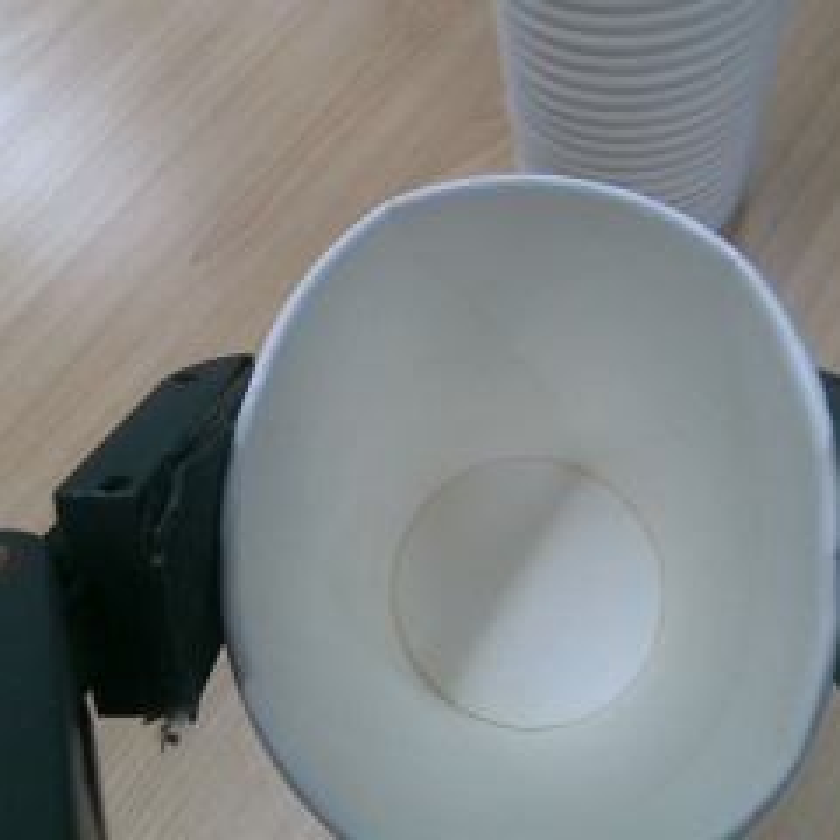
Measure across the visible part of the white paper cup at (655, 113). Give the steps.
Actual size ≈ 6.6 cm
Edges: (512, 113), (761, 113)
Apparent size = 761 − 512 = 249 px
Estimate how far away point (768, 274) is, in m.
0.23
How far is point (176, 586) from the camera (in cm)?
7.5
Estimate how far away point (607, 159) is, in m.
0.20
